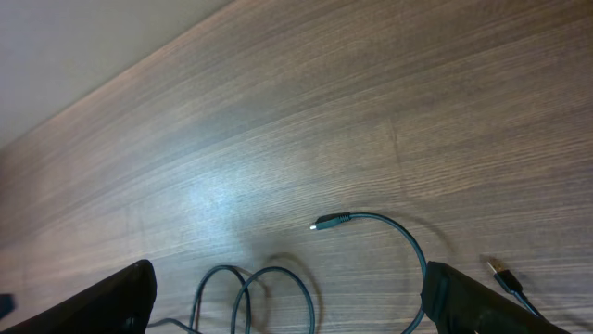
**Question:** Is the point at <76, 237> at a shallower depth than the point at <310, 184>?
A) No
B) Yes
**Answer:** A)

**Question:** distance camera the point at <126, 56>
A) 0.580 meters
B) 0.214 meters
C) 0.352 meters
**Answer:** A)

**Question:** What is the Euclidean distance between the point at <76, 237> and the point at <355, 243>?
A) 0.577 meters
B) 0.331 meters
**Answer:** A)

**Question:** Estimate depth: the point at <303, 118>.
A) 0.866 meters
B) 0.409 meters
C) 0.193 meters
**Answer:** B)

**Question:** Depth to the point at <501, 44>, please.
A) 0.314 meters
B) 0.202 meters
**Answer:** A)

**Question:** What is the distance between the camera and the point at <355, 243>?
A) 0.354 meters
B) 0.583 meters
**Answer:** A)

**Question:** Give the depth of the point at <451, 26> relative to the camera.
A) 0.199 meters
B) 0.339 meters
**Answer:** B)

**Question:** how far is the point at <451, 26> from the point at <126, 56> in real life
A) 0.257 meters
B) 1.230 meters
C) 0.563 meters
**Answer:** C)

